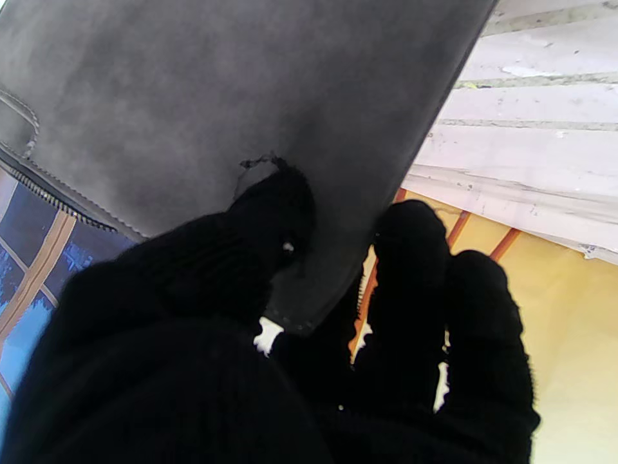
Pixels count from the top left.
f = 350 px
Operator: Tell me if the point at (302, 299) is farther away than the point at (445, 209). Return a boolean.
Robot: false
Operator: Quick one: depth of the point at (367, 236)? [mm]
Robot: 125 millimeters
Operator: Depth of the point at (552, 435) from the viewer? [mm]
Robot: 393 millimeters
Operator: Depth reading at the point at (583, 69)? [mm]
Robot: 194 millimeters
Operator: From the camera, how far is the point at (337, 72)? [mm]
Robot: 128 millimeters
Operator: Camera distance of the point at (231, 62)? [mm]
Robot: 139 millimeters
